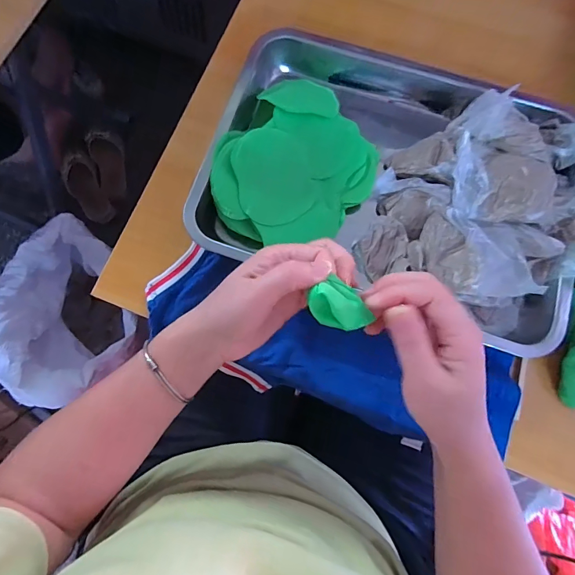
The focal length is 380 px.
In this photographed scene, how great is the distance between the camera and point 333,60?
0.457 metres

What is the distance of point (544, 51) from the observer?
64.3 cm

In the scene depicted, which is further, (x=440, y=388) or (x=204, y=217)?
(x=204, y=217)

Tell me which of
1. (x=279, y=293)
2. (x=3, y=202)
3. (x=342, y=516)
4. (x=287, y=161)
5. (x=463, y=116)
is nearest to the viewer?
(x=279, y=293)

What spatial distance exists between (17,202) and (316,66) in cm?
84.2

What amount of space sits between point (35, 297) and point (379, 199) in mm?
570

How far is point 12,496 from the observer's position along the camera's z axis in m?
0.260

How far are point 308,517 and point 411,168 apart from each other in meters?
0.350

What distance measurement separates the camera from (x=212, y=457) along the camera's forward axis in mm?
359

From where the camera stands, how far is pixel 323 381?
37.1 centimetres

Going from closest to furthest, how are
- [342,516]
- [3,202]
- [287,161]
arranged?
1. [342,516]
2. [287,161]
3. [3,202]

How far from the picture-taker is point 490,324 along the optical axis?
402 mm

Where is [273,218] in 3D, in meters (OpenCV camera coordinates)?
(-0.016, -0.067, 0.375)

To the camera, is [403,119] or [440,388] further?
[403,119]

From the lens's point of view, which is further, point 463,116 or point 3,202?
point 3,202

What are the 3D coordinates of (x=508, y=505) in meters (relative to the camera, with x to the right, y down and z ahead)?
(0.143, 0.144, 0.271)

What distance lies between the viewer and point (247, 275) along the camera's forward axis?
0.845ft

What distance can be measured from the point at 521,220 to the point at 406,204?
0.327ft

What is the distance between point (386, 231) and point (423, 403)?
0.192 meters

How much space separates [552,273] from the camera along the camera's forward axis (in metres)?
0.388

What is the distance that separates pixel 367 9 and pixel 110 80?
0.734 meters

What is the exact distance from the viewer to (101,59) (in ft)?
3.279

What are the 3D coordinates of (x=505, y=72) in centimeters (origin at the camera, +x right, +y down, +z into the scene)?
(35.3, -35.6, 68.1)
